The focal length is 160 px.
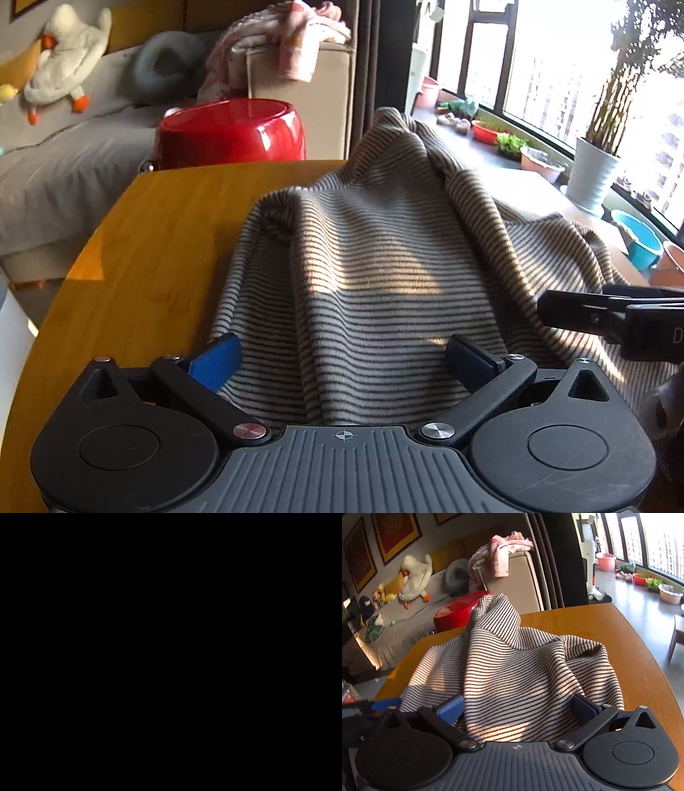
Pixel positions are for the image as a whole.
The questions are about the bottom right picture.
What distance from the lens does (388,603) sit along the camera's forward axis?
1.509m

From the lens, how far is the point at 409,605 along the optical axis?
146.7 centimetres

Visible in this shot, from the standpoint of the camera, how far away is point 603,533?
8.369ft

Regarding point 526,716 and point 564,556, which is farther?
point 564,556

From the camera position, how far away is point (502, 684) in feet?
0.577

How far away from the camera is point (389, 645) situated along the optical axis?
1.049 m

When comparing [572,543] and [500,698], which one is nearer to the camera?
[500,698]

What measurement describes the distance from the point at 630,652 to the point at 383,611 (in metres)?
2.323

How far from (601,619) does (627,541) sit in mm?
3262

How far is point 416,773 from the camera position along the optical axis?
0.035 metres

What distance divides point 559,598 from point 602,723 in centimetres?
99.8

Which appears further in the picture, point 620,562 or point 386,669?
point 620,562

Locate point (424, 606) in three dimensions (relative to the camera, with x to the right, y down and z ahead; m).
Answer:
(-0.895, -0.463, 1.447)

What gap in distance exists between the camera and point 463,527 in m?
1.193

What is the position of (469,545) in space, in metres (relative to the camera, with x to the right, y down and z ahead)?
(-0.408, -1.000, 1.277)

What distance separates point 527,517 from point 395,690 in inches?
37.22

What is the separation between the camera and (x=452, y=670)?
215 millimetres
